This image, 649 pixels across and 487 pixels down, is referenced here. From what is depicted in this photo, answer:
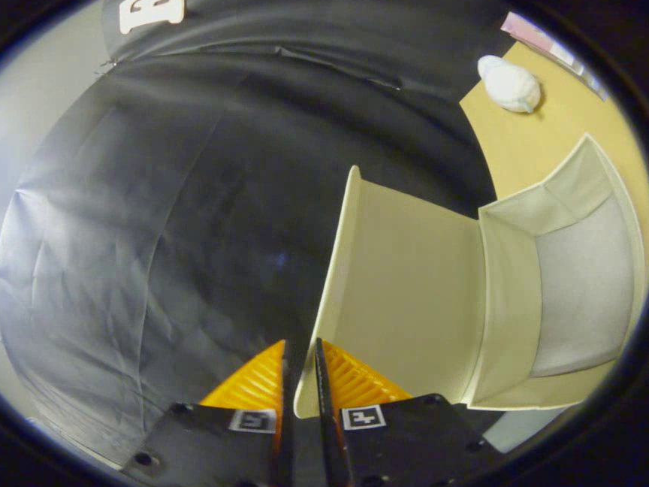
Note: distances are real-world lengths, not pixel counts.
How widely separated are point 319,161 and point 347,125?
0.148m

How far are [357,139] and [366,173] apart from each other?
0.103 metres

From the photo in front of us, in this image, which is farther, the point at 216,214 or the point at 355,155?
the point at 355,155

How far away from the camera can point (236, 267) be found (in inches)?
15.12

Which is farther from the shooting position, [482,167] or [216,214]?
[482,167]

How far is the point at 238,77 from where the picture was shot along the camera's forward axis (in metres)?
0.481

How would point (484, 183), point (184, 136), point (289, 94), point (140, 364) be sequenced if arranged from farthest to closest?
point (484, 183) > point (289, 94) > point (184, 136) > point (140, 364)

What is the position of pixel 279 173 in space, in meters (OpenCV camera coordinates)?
(-0.083, -0.152, 0.440)

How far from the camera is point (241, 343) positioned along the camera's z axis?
1.155 feet

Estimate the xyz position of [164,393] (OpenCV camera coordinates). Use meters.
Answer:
(-0.281, 0.314, 0.292)

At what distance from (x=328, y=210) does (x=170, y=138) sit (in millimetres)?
387

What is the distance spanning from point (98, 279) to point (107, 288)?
0.033 m

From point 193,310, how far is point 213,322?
41mm

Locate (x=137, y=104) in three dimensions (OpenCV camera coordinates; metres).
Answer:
(-0.483, -0.435, 0.406)

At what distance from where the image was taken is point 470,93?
480 millimetres

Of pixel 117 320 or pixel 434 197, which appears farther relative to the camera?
pixel 434 197

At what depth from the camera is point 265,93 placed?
48.1 cm

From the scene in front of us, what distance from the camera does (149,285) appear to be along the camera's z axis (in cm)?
34.2

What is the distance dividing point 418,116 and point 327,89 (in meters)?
0.266

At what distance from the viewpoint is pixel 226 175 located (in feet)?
1.372

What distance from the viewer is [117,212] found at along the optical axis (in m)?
0.355

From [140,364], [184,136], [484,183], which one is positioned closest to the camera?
[140,364]

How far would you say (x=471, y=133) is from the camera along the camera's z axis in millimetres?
598
